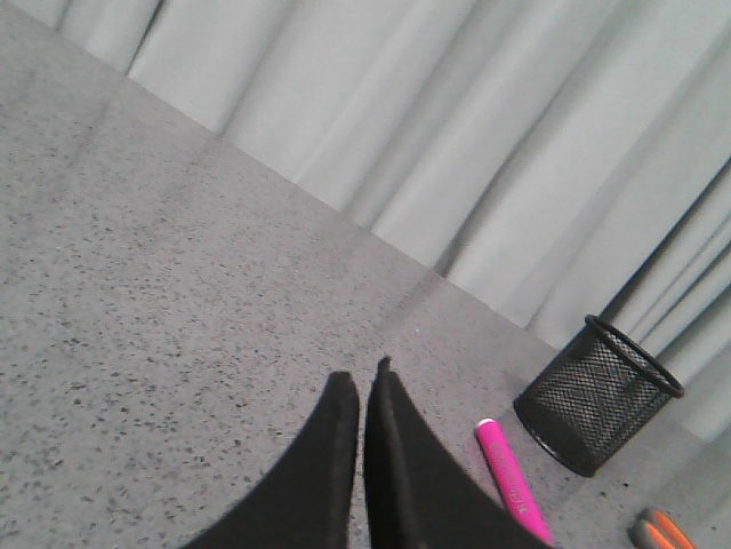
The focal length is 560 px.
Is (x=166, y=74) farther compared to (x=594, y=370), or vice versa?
(x=166, y=74)

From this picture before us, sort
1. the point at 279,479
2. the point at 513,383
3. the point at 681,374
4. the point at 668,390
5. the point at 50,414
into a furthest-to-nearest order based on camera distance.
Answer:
the point at 681,374, the point at 513,383, the point at 668,390, the point at 50,414, the point at 279,479

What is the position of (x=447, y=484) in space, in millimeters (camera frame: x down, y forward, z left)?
(30, 74, -11)

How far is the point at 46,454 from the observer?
183 millimetres

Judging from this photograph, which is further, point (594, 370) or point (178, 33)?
point (178, 33)

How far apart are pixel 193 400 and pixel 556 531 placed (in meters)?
0.237

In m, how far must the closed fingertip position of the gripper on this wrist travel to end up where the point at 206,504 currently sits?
0.120

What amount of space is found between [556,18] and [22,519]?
1.890 feet

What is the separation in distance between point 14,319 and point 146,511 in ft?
0.308

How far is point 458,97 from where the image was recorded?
0.611 metres

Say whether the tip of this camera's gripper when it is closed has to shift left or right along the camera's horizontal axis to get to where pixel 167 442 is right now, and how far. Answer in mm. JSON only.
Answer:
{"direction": "left", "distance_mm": 75}

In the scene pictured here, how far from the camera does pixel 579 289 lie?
739 mm

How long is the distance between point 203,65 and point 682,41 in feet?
1.586

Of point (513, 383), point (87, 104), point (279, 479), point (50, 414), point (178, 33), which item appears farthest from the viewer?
point (178, 33)

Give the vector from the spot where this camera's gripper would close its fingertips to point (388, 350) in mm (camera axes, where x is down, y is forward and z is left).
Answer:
(39, 291, -17)

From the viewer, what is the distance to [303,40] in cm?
58.7

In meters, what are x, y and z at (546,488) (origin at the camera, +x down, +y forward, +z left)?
(0.158, 0.380, -0.120)

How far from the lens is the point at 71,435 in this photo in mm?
194

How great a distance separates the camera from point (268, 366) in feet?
0.977

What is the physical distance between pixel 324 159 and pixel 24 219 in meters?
0.355

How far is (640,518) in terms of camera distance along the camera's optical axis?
0.427 meters

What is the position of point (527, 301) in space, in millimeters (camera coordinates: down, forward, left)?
(62, 703, -200)

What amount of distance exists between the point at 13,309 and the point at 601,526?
37.4 centimetres

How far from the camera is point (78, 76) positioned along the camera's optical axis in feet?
1.582

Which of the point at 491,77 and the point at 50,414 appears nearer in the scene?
the point at 50,414

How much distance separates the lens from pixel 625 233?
2.328 ft

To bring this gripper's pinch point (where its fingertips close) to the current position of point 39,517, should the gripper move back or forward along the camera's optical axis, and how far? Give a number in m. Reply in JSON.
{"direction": "forward", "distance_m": 0.049}
